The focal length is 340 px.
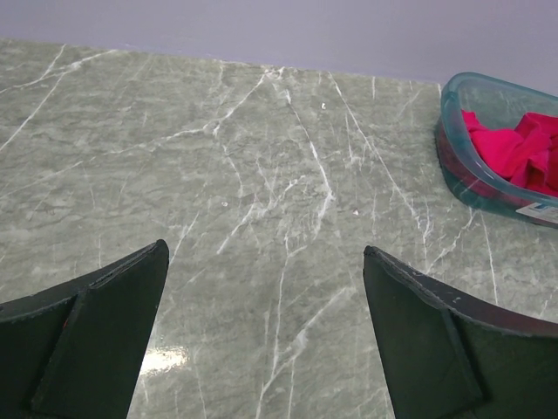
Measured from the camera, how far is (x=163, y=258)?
147mm

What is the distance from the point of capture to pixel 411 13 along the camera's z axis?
54.5 cm

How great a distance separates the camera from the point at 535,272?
493 millimetres

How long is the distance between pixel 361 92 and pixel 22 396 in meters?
0.623

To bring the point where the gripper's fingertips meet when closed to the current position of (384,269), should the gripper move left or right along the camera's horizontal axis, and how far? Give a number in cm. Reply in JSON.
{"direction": "right", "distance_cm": 4.4}

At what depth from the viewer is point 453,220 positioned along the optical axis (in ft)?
1.656

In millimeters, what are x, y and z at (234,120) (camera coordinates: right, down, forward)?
(-62, -132, 495)

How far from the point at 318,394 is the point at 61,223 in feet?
1.058

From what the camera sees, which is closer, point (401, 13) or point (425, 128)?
point (401, 13)

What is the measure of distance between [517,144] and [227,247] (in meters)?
0.456

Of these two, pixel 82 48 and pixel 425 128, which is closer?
pixel 82 48

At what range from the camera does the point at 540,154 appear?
49.0 centimetres

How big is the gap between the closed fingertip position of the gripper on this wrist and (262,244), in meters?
0.260

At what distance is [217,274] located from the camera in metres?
0.376

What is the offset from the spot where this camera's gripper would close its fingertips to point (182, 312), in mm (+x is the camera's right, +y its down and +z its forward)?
(-91, 85, 198)

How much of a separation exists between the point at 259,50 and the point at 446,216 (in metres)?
0.394

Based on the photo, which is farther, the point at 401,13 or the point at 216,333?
the point at 401,13

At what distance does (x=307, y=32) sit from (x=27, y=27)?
0.402 metres

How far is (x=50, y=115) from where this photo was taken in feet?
1.388

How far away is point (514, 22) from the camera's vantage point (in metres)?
0.590

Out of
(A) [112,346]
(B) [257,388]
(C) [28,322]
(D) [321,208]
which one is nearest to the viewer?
(C) [28,322]

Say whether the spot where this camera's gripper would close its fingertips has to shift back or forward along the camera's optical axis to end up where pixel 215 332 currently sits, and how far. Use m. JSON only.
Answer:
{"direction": "forward", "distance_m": 0.196}

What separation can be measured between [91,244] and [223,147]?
0.205 meters

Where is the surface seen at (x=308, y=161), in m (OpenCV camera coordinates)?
(0.044, -0.071, 0.491)

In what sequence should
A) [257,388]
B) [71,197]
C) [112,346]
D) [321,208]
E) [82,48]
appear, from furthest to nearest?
[82,48] > [321,208] > [71,197] > [257,388] > [112,346]

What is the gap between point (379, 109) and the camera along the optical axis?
59.2cm

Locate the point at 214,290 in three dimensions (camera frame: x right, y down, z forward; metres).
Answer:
(-0.068, 0.084, 0.367)
